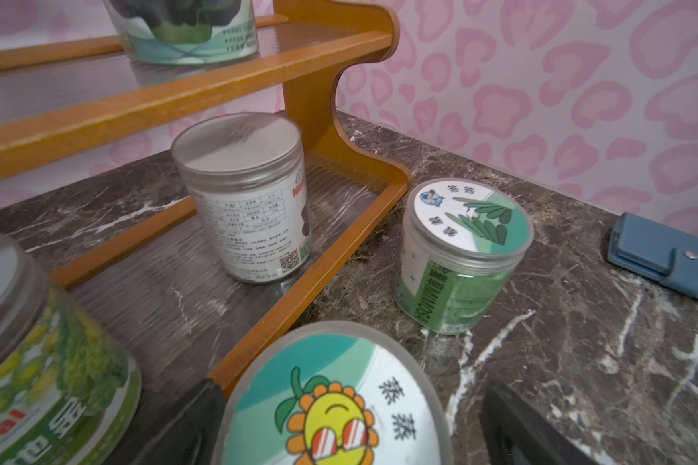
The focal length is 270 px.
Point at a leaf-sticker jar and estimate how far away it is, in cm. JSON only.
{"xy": [467, 231], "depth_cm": 16.9}
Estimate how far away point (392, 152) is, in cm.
42.3
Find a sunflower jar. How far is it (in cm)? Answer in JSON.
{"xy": [57, 378], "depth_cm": 11.4}
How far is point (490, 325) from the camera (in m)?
0.222
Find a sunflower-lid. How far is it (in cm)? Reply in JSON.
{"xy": [332, 412], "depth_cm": 9.9}
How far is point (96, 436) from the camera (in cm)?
13.5
